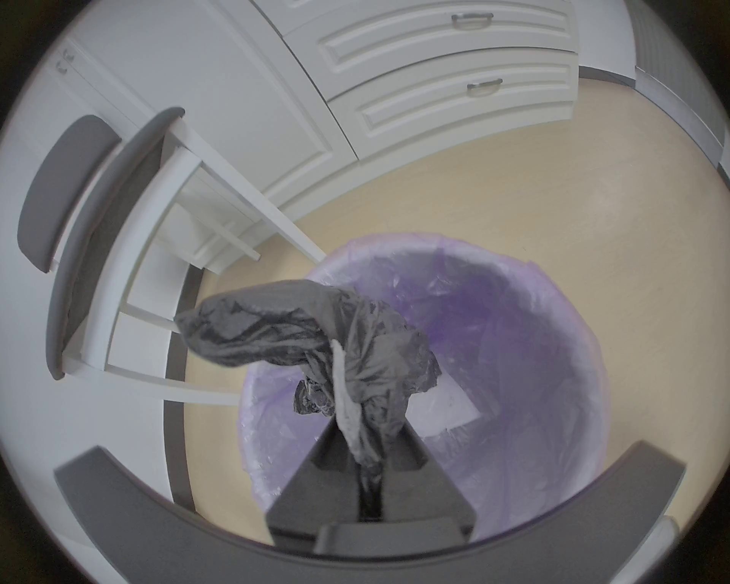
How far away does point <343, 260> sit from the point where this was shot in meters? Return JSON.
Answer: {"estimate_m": 0.137}
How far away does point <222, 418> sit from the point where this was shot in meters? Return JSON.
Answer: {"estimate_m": 0.455}
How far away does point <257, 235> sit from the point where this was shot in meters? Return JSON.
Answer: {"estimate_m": 0.669}
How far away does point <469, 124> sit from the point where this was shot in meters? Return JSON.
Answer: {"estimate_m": 0.413}
